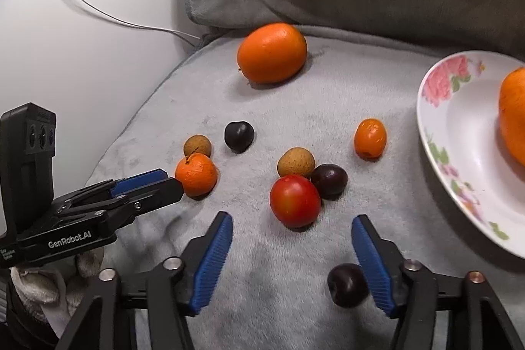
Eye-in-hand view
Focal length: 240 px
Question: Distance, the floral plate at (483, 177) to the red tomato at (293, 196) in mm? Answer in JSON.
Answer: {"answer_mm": 130}

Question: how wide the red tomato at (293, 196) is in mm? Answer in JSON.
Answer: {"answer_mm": 30}

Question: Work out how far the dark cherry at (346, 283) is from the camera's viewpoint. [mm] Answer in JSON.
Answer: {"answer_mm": 106}

